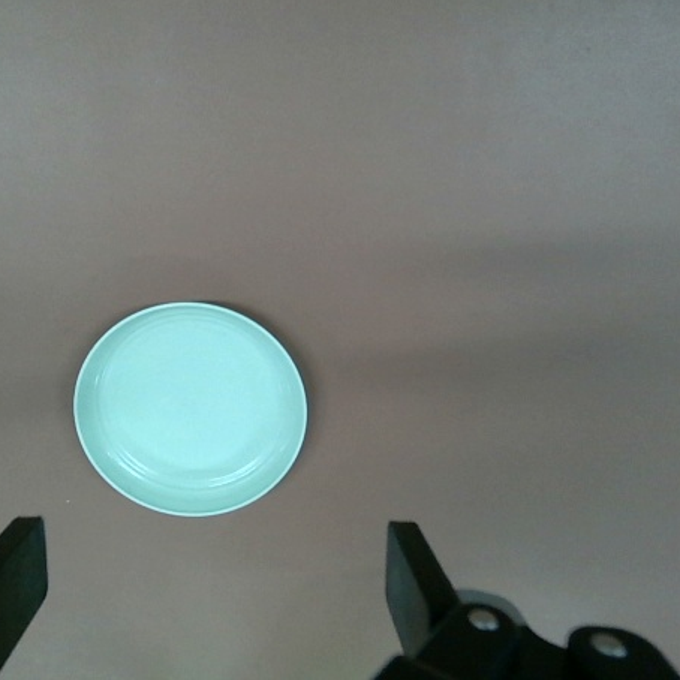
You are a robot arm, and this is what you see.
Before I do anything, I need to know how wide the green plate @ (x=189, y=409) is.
19.9 centimetres
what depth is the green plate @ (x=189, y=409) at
51.5 centimetres
